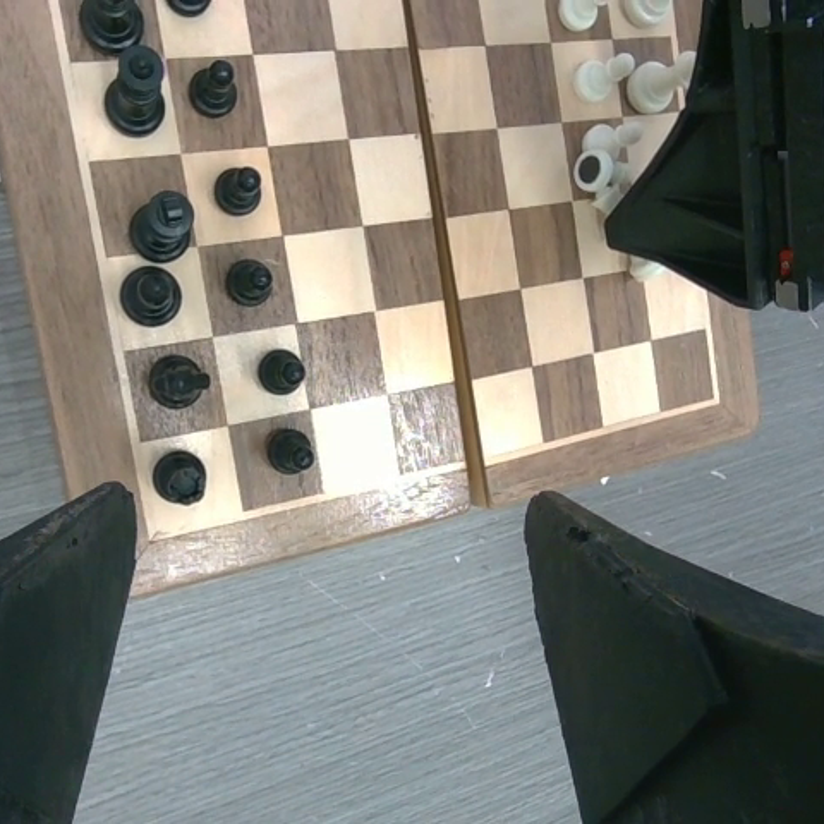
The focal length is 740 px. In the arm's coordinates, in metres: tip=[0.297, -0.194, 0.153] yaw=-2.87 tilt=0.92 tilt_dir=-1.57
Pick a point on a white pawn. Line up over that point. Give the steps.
White pawn: pixel (599, 76)
Spot straight below the gripper: (224, 467)
Gap right in the picture ≈ 0.144 m
Gap up in the picture ≈ 0.150 m
Picture right, in the arm's axes = (cos(yaw), sin(yaw)) = (cos(-2.87), sin(-2.87)) = (-0.963, -0.268)
Picture up, in the arm's axes = (-sin(yaw), cos(yaw)) = (0.268, -0.963)
Move = gap right * picture right + gap up * picture up = 0.144 * (-0.963, -0.268) + 0.150 * (0.268, -0.963) = (-0.098, -0.183) m
Goal = tip + move = (0.297, -0.194) + (-0.098, -0.183) = (0.199, -0.377) m
Length of the move = sqrt((-0.098)^2 + (-0.183)^2) = 0.208 m
Lined up already (within 0.02 m)? 0.208 >= 0.02, so no
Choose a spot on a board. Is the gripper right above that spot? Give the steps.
Board: pixel (321, 127)
Spot straight below the gripper: (224, 467)
Gap right in the picture ≈ 0.033 m
Gap up in the picture ≈ 0.118 m
Picture right, in the arm's axes = (cos(yaw), sin(yaw)) = (cos(-2.87), sin(-2.87)) = (-0.963, -0.268)
Picture up, in the arm's axes = (-sin(yaw), cos(yaw)) = (0.268, -0.963)
Move = gap right * picture right + gap up * picture up = 0.033 * (-0.963, -0.268) + 0.118 * (0.268, -0.963) = (0.000, -0.122) m
Goal = tip + move = (0.297, -0.194) + (0.000, -0.122) = (0.297, -0.316) m
Length of the move = sqrt(0.000^2 + (-0.122)^2) = 0.122 m
Lined up (within 0.02 m)? 0.122 >= 0.02, so no
